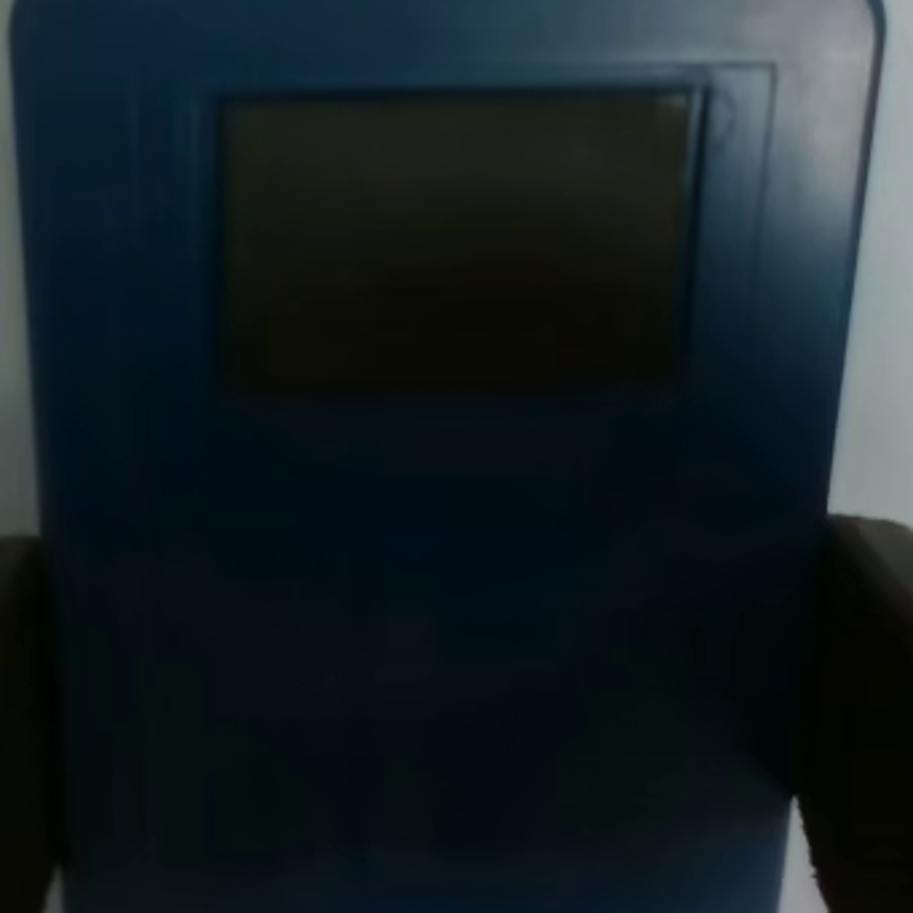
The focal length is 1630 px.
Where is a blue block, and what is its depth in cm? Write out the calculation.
Pixel: (443, 306)
Edge pixels: (38, 416), (834, 416)
Span in the image = 834 - 38 = 796 px
Real span ≈ 5.2 cm
Distance = focal length · real span / span in the image = 1630 · 5.2 / 796 = 10.6 cm
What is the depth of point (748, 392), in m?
0.11
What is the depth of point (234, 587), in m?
0.11
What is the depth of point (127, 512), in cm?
10.5
